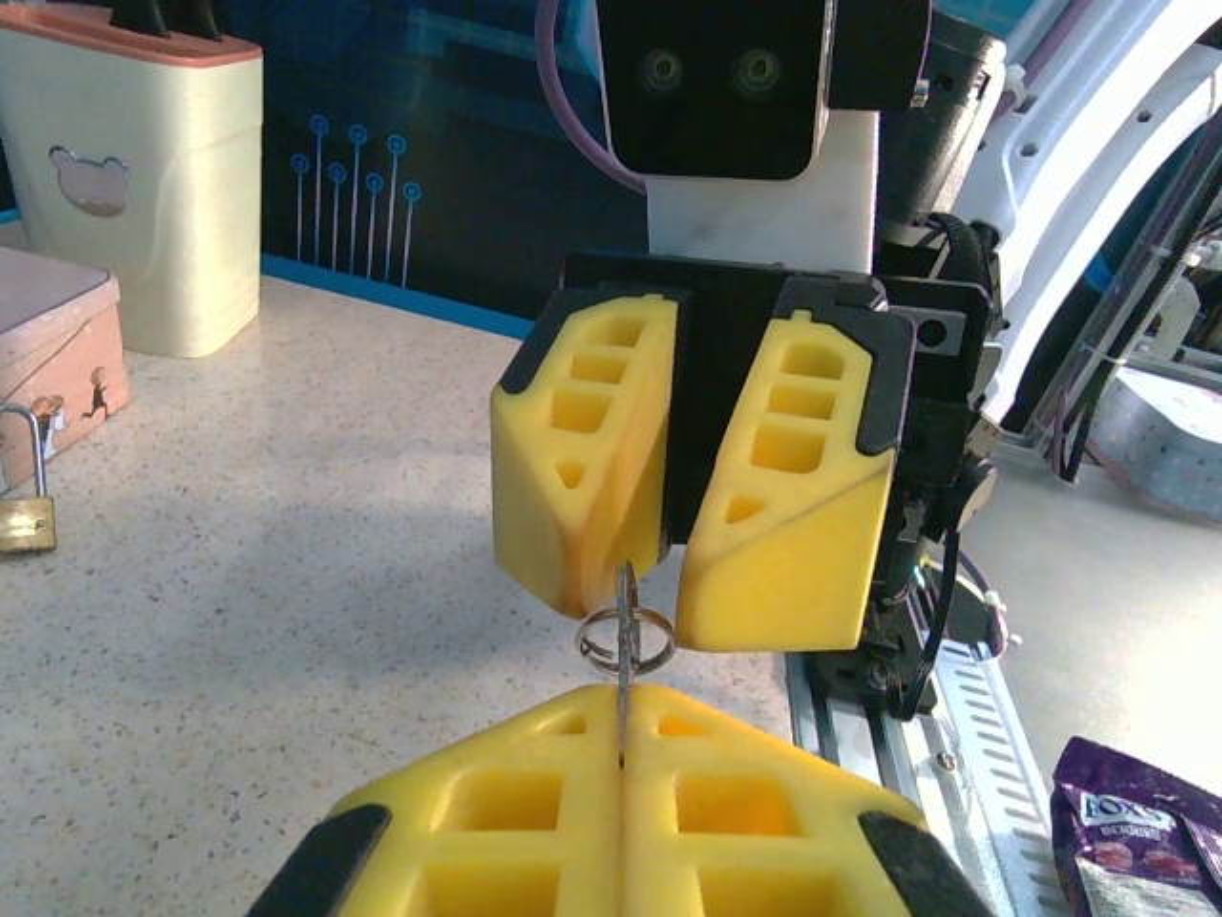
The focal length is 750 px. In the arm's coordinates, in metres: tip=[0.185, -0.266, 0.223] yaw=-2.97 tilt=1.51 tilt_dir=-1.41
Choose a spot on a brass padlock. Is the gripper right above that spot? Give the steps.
Brass padlock: at (27, 520)
Spot straight below the gripper: below the picture
Gap right in the picture ≈ -0.256 m
Gap up in the picture ≈ 0.223 m
Picture right, in the arm's axes = (cos(yaw), sin(yaw)) = (cos(-2.97), sin(-2.97)) = (-0.985, -0.171)
Picture up, in the arm's axes = (-sin(yaw), cos(yaw)) = (0.171, -0.985)
Move = gap right × picture right + gap up × picture up = -0.256 × (-0.985, -0.171) + 0.223 × (0.171, -0.985) = (0.290, -0.176) m
New position = tip + move = (0.185, -0.266) + (0.290, -0.176) = (0.475, -0.442) m
Length of the move = √(0.290² + (-0.176)²) = 0.339 m
Lined up (within 0.02 m)? 0.339 ≥ 0.02, so no
